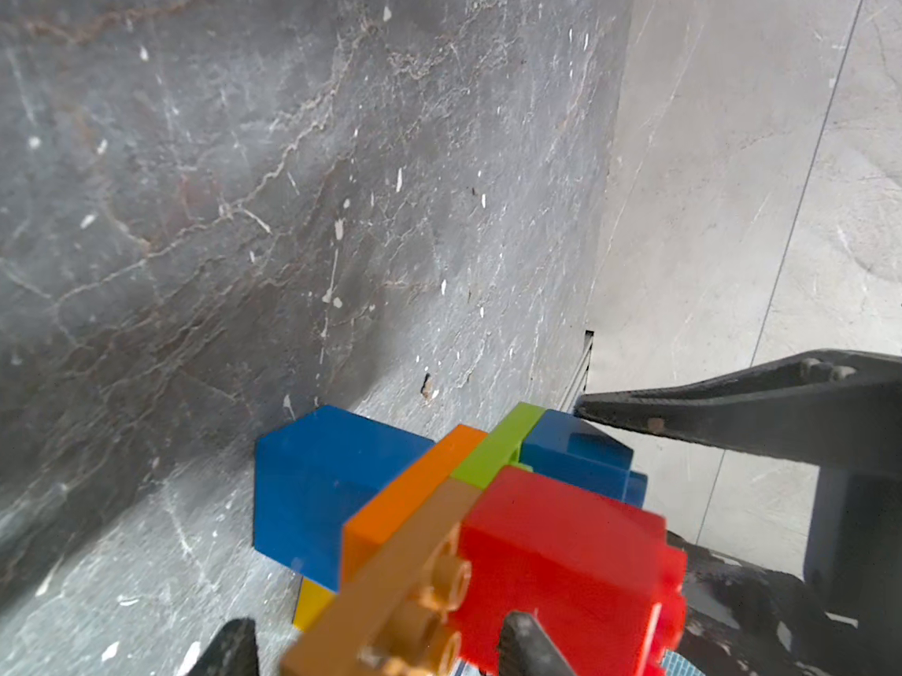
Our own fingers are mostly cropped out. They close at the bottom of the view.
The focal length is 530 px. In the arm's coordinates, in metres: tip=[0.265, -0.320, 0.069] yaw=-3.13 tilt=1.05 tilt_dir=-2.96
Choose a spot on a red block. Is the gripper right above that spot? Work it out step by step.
Red block: pixel (576, 559)
Spot straight below the gripper: (177, 552)
Error right in the picture ≈ 0.024 m
Error up in the picture ≈ 0.014 m
Picture right, in the arm's axes = (cos(yaw), sin(yaw)) = (cos(-3.13), sin(-3.13)) = (-1.000, -0.012)
Picture up, in the arm's axes = (-sin(yaw), cos(yaw)) = (0.012, -1.000)
Move = error right * picture right + error up * picture up = 0.024 * (-1.000, -0.012) + 0.014 * (0.012, -1.000) = (-0.024, -0.014) m
New position = tip + move = (0.265, -0.320) + (-0.024, -0.014) = (0.241, -0.334) m
Distance to move = sqrt((-0.024)^2 + (-0.014)^2) = 0.028 m
Lined up (within 0.02 m)? 0.028 >= 0.02, so no
